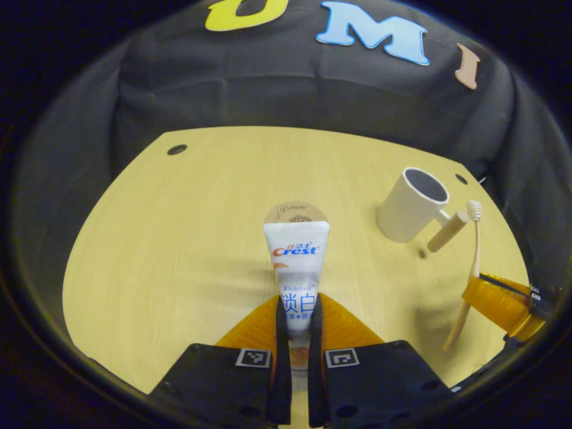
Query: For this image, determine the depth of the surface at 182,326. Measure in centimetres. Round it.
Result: Approximately 17 cm.
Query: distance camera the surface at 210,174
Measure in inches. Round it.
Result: The surface at 210,174 sits about 15 in away.
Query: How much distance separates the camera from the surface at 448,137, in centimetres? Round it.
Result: Roughly 54 cm from the viewpoint.
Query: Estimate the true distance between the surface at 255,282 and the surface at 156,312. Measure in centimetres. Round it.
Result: ~15 cm
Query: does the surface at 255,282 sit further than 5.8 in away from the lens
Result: Yes.
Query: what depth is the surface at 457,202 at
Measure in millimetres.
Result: Estimated at 369 mm.
